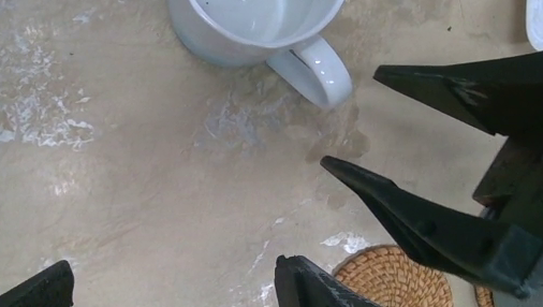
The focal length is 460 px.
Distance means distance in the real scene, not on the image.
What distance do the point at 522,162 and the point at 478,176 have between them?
0.143m

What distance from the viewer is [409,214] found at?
215 millimetres

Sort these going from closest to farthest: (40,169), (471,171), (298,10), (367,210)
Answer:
(40,169)
(298,10)
(367,210)
(471,171)

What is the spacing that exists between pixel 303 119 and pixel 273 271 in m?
0.108

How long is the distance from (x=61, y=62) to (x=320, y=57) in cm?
16.0

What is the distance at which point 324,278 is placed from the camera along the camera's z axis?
0.397ft

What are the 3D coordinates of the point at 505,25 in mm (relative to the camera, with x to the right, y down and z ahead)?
(169, -93, 370)

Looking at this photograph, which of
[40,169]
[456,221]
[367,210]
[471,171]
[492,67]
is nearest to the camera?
[456,221]

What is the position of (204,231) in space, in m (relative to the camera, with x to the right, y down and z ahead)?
(-0.046, 0.053, 0.310)

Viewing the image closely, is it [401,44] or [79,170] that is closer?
[79,170]

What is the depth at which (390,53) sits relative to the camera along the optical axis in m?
0.345

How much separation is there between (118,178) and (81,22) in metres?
0.102

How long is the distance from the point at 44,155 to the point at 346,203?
0.210m

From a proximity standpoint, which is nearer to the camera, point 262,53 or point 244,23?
point 262,53

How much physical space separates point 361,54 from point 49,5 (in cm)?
20.9

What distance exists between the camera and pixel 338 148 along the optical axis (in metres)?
0.337

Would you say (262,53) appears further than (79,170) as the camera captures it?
No

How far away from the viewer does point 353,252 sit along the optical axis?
0.343 m

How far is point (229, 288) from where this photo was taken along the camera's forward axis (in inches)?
12.47

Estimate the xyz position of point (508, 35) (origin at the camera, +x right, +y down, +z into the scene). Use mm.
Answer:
(171, -85, 372)

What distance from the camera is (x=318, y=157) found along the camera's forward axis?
1.091 feet

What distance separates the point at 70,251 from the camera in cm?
28.5

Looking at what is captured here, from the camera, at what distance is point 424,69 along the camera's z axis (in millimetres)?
251
